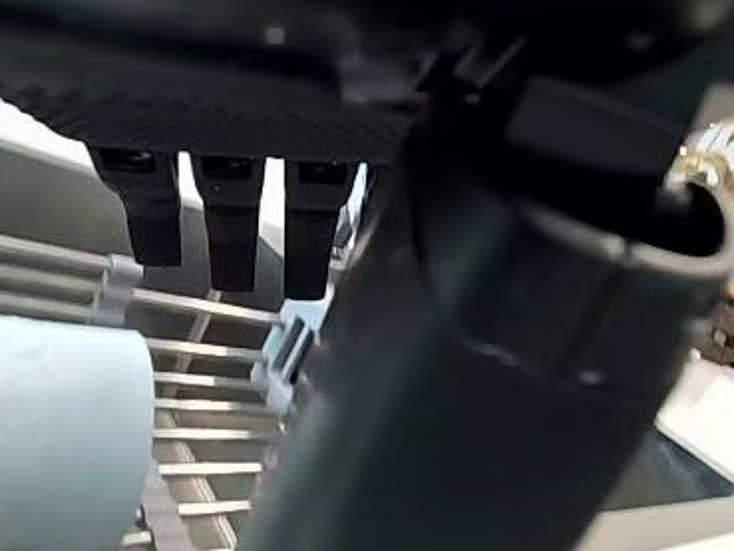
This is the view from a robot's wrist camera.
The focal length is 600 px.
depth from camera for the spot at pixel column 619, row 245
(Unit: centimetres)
5.6 centimetres
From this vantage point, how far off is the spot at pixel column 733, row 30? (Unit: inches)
2.3 inches
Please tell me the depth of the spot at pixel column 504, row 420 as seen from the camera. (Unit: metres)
0.062 metres
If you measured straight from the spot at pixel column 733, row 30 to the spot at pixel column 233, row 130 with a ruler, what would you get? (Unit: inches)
2.3 inches
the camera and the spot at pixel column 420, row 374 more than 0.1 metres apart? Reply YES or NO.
NO
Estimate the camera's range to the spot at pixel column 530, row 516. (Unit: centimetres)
6.8 centimetres
